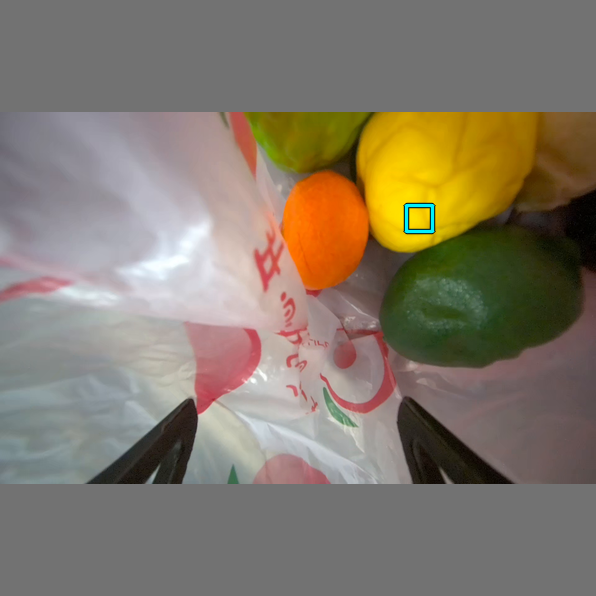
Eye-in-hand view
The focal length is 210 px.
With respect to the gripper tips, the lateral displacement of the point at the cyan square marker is two inches to the right.
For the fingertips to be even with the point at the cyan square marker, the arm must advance one inch.
